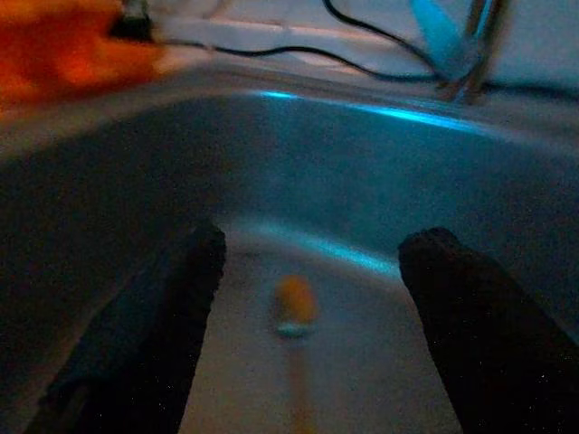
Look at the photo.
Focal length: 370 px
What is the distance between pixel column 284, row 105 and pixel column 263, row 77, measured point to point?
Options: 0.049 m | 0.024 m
0.049 m
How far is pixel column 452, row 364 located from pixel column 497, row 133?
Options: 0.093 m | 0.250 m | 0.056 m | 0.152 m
0.250 m
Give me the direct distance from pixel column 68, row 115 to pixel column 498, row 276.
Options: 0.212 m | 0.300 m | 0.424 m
0.300 m
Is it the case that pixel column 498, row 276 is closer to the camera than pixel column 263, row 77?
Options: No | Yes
Yes
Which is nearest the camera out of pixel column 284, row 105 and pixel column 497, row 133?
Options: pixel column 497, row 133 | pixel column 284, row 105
pixel column 497, row 133
